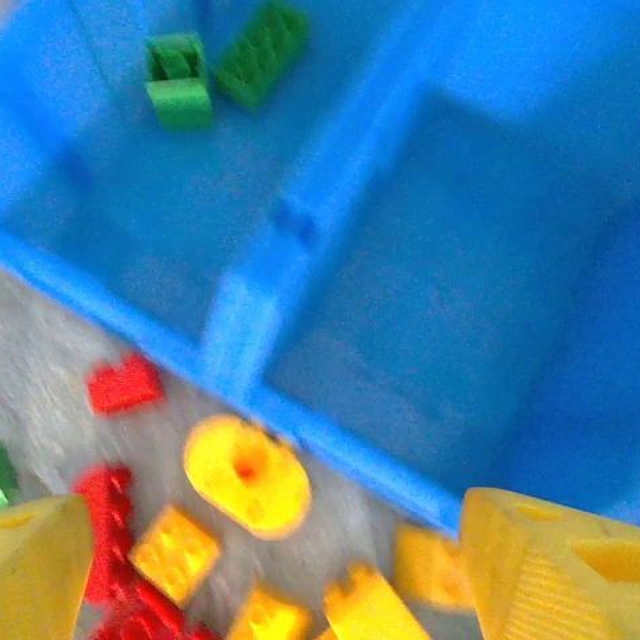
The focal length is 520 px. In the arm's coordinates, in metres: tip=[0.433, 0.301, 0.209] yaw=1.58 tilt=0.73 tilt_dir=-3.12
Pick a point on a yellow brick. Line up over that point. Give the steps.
Yellow brick: at (176, 554)
Going straight down, the gripper lands at: (278, 490)
Error right in the picture ~ -0.049 m
Error up in the picture ~ -0.030 m
Picture right, in the arm's axes = (cos(yaw), sin(yaw)) = (cos(1.58), sin(1.58)) = (-0.009, 1.000)
Picture up, in the arm's axes = (-sin(yaw), cos(yaw)) = (-1.000, -0.009)
Move = error right * picture right + error up * picture up = -0.049 * (-0.009, 1.000) + (-0.030) * (-1.000, -0.009) = (0.030, -0.049) m
Target = tip + move = (0.433, 0.301) + (0.030, -0.049) = (0.463, 0.252) m
Distance to move = sqrt(0.030**2 + (-0.049)**2) = 0.057 m
Lined up before moving (within 0.02 m)? 0.057 >= 0.02, so no
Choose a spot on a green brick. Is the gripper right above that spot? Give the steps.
Green brick: at (271, 43)
Going straight down, the gripper lands at: (278, 490)
Error right in the picture ~ 0.000 m
Error up in the picture ~ 0.254 m
Picture right, in the arm's axes = (cos(yaw), sin(yaw)) = (cos(1.58), sin(1.58)) = (-0.009, 1.000)
Picture up, in the arm's axes = (-sin(yaw), cos(yaw)) = (-1.000, -0.009)
Move = error right * picture right + error up * picture up = 0.000 * (-0.009, 1.000) + 0.254 * (-1.000, -0.009) = (-0.254, -0.002) m
Target = tip + move = (0.433, 0.301) + (-0.254, -0.002) = (0.179, 0.299) m
Distance to move = sqrt((-0.254)**2 + (-0.002)**2) = 0.254 m
Lined up (within 0.02 m)? 0.254 >= 0.02, so no
